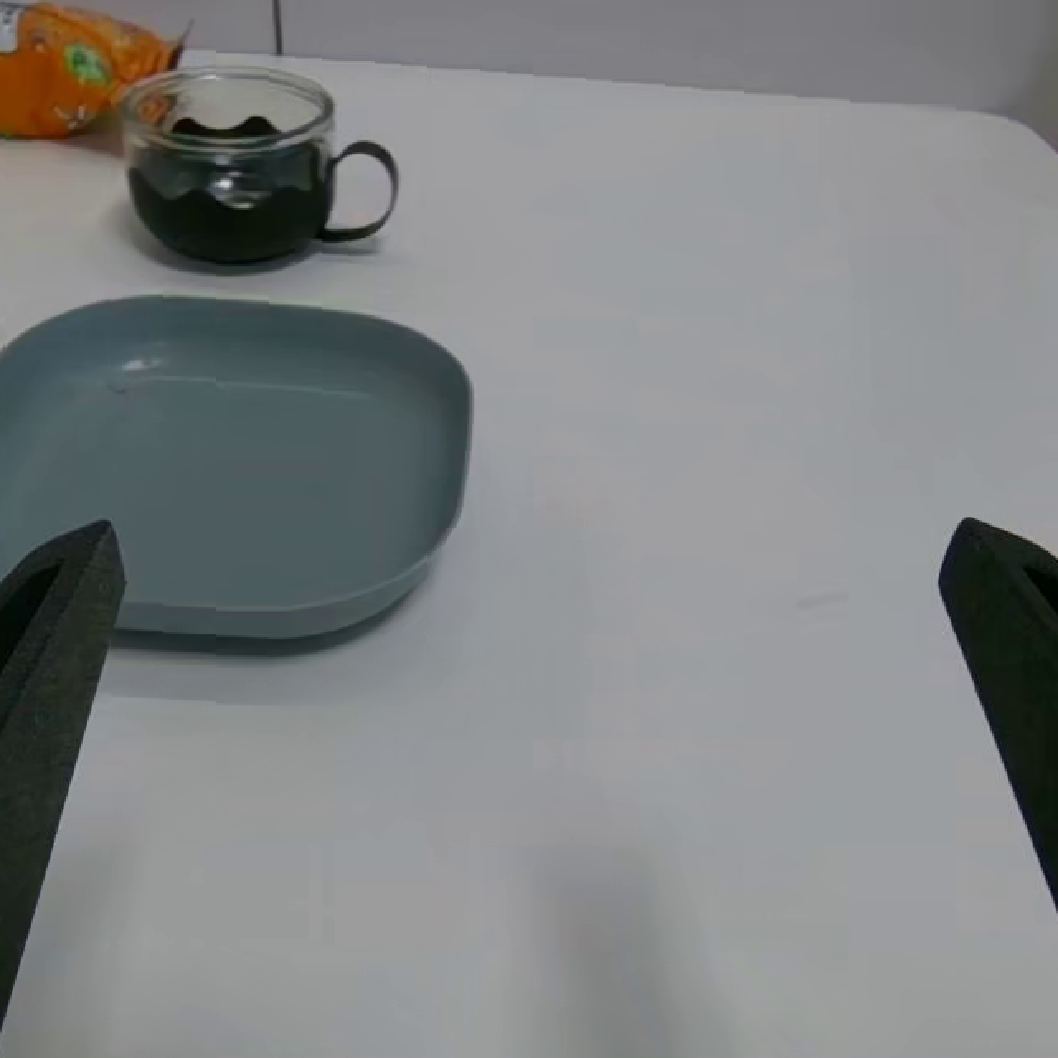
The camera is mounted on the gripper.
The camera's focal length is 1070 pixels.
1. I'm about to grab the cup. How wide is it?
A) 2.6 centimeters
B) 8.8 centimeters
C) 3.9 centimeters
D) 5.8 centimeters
B) 8.8 centimeters
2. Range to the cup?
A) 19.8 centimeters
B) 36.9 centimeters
B) 36.9 centimeters
